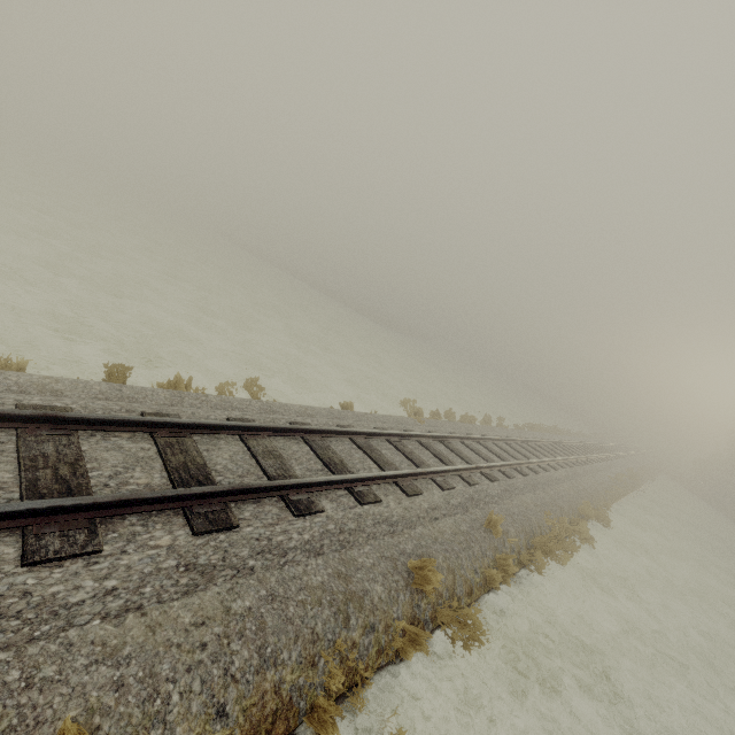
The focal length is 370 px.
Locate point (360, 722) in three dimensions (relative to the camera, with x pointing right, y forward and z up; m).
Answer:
(-0.08, 4.18, -4.04)

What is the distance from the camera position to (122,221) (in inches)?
1212

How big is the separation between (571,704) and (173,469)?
23.9ft

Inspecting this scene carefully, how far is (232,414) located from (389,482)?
340 centimetres

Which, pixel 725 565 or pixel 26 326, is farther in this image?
pixel 725 565

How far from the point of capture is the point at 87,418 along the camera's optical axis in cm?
468

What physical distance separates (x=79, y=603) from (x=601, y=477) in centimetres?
2364

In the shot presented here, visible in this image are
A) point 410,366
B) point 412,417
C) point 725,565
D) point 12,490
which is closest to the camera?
point 12,490

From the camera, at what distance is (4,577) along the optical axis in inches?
114

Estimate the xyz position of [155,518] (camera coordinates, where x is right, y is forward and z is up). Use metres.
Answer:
(-2.34, 4.05, -1.66)

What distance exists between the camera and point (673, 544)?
17484 mm

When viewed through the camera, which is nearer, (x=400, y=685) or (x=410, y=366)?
(x=400, y=685)

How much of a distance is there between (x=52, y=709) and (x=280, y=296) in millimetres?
31908

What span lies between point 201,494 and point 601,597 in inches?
416

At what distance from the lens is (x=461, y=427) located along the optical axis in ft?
50.7

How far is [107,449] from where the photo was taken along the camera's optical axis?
15.2 feet

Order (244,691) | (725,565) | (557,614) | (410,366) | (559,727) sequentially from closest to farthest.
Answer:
(244,691)
(559,727)
(557,614)
(725,565)
(410,366)

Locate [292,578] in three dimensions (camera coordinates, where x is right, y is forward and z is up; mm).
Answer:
(-896, 4375, -2509)

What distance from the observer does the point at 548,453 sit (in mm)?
18641

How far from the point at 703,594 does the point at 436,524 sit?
13.4 meters

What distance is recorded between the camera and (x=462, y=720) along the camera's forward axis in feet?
16.2

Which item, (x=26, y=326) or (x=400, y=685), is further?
(x=26, y=326)
